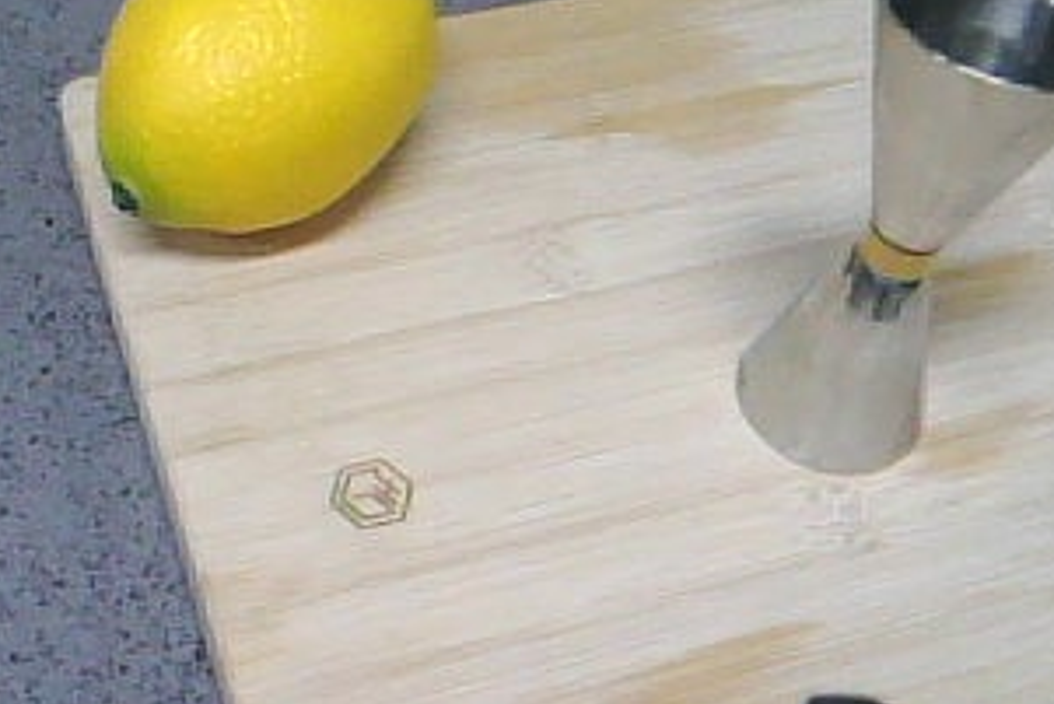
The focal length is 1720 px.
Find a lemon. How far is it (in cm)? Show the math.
Location: (267, 61)
Edge pixels: (103, 63), (435, 63)
Apparent size = 435 - 103 = 332 px
True size ≈ 7.3 cm
Distance = focal length · true size / apparent size = 1720 · 7.3 / 332 = 37.8 cm
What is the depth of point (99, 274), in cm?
39.6
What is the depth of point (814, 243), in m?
0.41
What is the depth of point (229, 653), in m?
0.33
